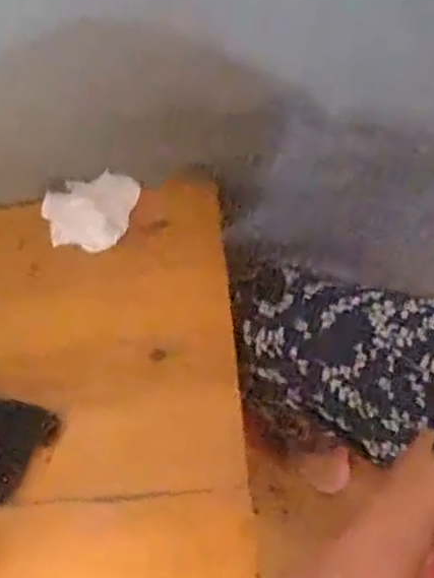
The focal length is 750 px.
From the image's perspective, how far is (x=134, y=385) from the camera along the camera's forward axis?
1.952 ft

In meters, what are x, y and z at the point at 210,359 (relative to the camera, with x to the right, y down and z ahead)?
(-0.005, 0.056, 0.596)

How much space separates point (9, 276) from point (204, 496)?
0.813 feet

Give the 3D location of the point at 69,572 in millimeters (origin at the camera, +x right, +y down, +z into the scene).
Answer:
(-108, 209, 548)

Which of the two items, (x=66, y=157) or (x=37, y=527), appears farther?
(x=66, y=157)

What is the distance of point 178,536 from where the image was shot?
0.55 metres

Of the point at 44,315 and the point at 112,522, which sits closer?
the point at 112,522

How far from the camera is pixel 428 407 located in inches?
20.41

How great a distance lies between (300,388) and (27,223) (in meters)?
0.27

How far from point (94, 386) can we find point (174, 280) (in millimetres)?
108

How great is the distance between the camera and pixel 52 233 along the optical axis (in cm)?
64.7

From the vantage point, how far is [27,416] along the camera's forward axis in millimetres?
592

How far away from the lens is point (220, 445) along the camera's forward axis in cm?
56.7

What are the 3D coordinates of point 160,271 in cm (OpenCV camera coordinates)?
(-4.7, -1.4, 63.1)

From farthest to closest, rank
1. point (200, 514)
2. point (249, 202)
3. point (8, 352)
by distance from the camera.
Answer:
1. point (249, 202)
2. point (8, 352)
3. point (200, 514)

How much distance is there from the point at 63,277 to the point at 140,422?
141 mm

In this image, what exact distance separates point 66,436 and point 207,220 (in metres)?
0.21

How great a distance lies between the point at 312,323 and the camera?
0.58 m

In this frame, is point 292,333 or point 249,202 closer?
point 292,333

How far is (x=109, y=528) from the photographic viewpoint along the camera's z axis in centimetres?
55.6

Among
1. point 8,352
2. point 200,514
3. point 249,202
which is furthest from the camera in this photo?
point 249,202

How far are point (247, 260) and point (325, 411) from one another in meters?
0.27

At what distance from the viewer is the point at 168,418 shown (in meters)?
0.58
